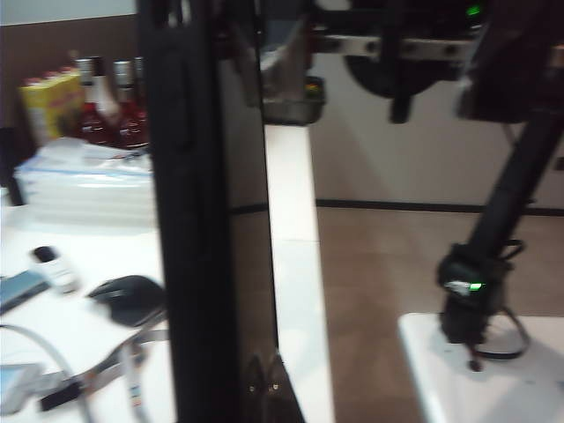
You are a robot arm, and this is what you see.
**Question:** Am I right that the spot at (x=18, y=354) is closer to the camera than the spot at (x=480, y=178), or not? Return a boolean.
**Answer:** true

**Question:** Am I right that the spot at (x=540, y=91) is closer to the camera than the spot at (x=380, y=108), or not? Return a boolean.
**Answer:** true

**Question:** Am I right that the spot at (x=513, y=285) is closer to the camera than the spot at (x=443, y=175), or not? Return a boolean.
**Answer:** true

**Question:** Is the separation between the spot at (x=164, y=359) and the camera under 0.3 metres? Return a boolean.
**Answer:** false

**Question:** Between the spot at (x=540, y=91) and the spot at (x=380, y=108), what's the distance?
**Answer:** Around 2.21 metres.

